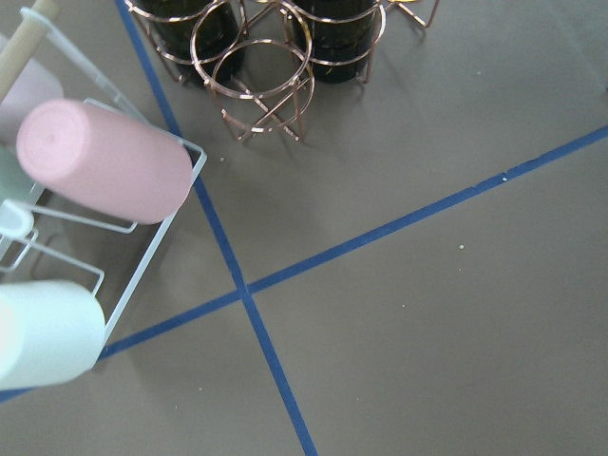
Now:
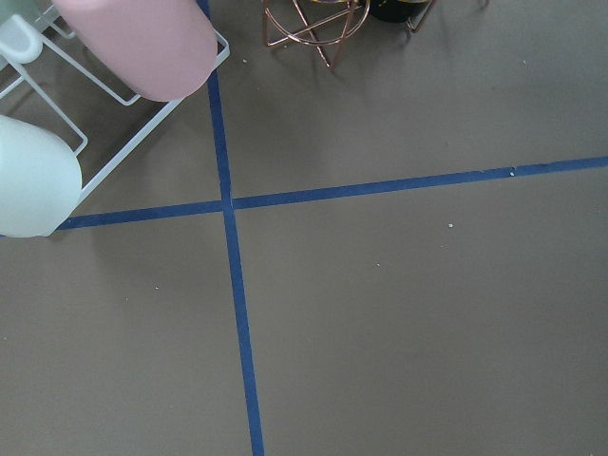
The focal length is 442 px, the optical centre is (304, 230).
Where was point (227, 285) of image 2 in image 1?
[264, 368]
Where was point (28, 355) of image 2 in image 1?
out of view
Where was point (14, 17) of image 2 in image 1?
[5, 202]
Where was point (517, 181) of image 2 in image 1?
[512, 185]
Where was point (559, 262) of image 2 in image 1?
[581, 249]
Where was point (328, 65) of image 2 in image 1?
[297, 138]
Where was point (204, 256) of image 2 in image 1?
[235, 346]
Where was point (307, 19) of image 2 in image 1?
[267, 105]
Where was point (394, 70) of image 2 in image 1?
[359, 122]
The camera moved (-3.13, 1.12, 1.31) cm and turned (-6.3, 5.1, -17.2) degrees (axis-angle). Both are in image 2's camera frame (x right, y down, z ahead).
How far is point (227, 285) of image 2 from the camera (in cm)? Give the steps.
In image 1: (264, 368)
Lens distortion: small
With the camera's turn undone = (264, 368) rotated by (6.3, -5.1, 17.2) degrees = (194, 295)
Parallax in x = 194 - 227 = -33 px
Pixels from centre = 194 - 304 = -110 px
Depth = (focal length * move right - pixels from centre * move ahead) / parallax = (442 * (-3.13) - (-110) * 1.31) / (-33) = (-1383.46 - (-144.1)) / (-33) = -1239.36 / (-33) = 37.6 cm
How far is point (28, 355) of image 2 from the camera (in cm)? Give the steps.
In image 1: out of view, so can't triangulate
Depth ~ 36.1 cm
